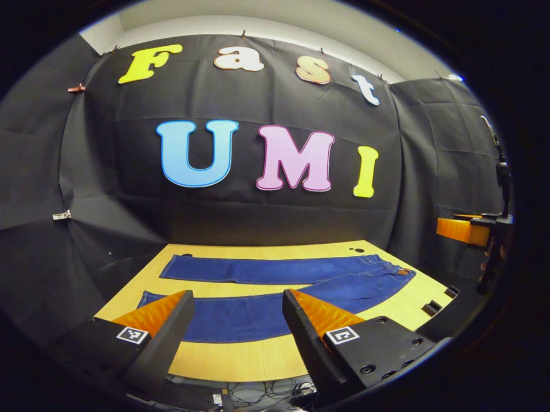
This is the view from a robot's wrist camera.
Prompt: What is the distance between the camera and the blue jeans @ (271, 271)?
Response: 64.9 cm, roughly.

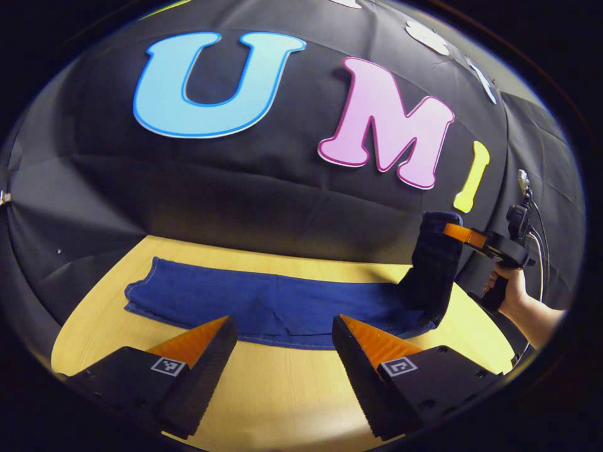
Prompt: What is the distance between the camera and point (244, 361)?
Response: 24.1 cm, roughly.

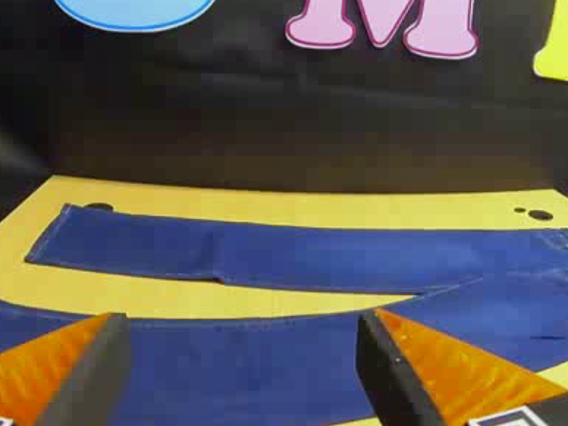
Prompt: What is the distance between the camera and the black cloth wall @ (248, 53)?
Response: 72.5 cm, roughly.

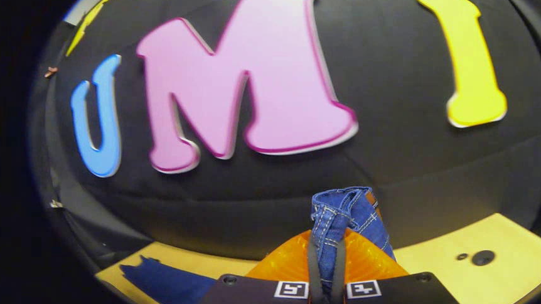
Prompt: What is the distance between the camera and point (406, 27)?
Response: 23.1 cm, roughly.

